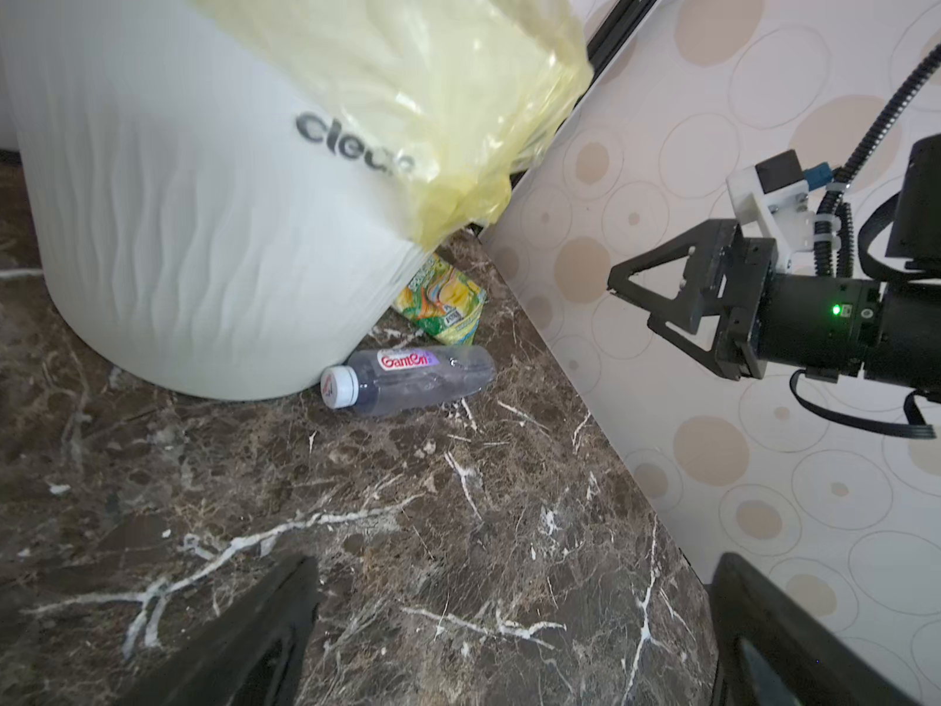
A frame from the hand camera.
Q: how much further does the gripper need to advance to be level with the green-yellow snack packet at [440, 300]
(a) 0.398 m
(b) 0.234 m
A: (a) 0.398 m
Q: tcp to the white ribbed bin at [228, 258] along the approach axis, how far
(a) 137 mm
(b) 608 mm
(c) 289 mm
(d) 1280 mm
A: (a) 137 mm
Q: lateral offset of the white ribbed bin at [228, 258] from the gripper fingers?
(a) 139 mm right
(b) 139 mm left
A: (b) 139 mm left
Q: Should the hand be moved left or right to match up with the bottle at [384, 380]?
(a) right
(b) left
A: (b) left
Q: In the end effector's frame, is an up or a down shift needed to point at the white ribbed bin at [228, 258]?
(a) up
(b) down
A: (a) up
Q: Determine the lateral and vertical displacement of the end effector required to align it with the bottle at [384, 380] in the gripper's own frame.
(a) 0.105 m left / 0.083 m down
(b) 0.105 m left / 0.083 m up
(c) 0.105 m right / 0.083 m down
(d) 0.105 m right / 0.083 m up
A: (a) 0.105 m left / 0.083 m down
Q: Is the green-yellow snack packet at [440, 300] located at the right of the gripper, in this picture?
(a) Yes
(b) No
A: (b) No
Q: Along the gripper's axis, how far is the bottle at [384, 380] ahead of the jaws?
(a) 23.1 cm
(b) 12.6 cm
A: (a) 23.1 cm
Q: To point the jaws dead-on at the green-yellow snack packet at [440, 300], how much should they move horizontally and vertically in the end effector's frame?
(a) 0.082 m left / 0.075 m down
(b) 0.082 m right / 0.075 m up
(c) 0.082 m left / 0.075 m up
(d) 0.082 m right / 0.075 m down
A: (a) 0.082 m left / 0.075 m down
